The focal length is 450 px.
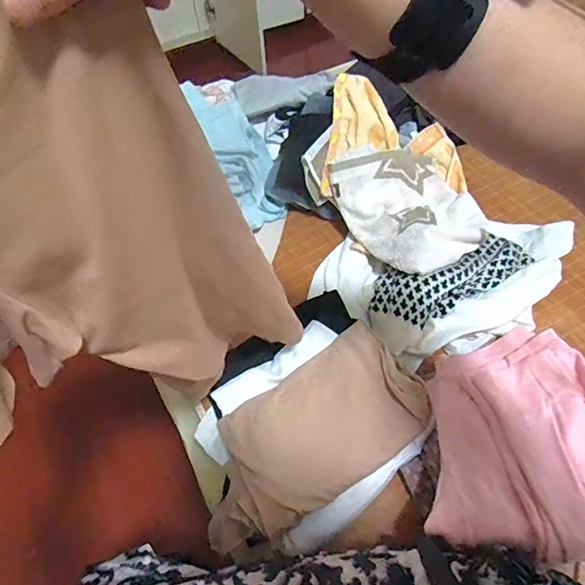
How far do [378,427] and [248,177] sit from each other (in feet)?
1.62

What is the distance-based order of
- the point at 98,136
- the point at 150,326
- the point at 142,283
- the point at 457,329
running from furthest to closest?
the point at 457,329 → the point at 150,326 → the point at 142,283 → the point at 98,136

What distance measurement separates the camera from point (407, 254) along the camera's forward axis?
26.68 inches

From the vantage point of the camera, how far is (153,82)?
24.4cm

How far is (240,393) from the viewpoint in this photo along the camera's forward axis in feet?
2.09

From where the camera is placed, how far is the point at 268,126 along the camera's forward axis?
2.761ft

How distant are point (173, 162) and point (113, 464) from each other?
0.93 m

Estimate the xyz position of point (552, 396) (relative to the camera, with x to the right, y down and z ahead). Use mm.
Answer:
(298, 119, 516)

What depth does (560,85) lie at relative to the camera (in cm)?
22.5

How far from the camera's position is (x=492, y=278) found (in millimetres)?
679

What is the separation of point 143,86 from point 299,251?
1.926 ft

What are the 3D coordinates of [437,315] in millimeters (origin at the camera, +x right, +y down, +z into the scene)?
(213, 34, 660)

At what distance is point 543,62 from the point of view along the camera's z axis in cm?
21.9

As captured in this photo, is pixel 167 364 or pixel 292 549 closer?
pixel 167 364

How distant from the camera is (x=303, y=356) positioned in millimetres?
660

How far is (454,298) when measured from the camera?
66.7 cm

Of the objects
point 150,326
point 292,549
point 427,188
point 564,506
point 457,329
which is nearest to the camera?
point 150,326

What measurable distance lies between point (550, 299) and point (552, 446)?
320 millimetres

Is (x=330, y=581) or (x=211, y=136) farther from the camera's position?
(x=211, y=136)

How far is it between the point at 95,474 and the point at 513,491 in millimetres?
892

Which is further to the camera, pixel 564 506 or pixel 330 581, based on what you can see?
pixel 564 506

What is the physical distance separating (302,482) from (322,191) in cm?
47.5

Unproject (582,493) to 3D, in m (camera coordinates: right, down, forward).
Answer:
(0.294, 0.204, 0.457)
